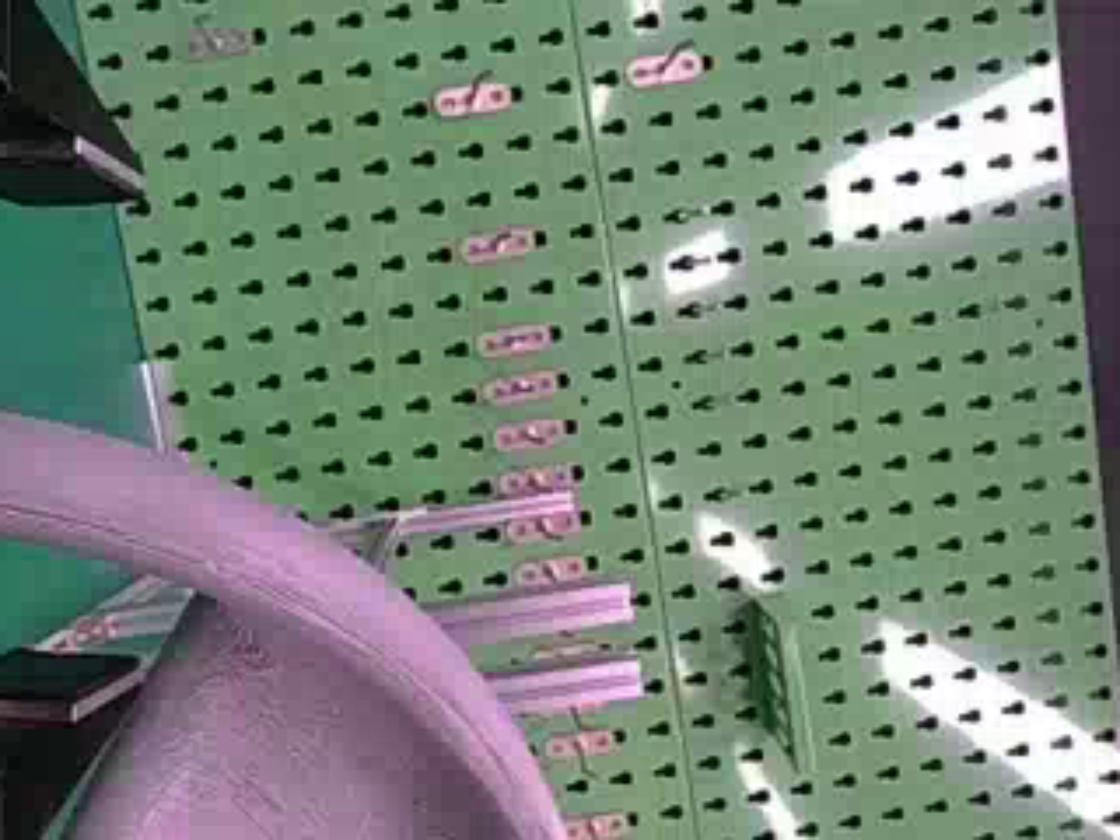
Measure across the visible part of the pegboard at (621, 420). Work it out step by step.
Physical size ≈ 98.7 cm
Edge pixels: (180, 420), (1090, 420)
Size in pixels = 1090 - 180 = 910 px
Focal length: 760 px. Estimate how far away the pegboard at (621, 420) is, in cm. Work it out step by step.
Depth = focal length × physical size / size in pixels = 760 × 98.7 / 910 = 82.4 cm
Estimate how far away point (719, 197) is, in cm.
79.3
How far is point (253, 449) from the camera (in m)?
0.804
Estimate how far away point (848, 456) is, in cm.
81.9
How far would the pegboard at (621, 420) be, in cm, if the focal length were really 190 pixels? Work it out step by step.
Depth = focal length × physical size / size in pixels = 190 × 98.7 / 910 = 20.6 cm
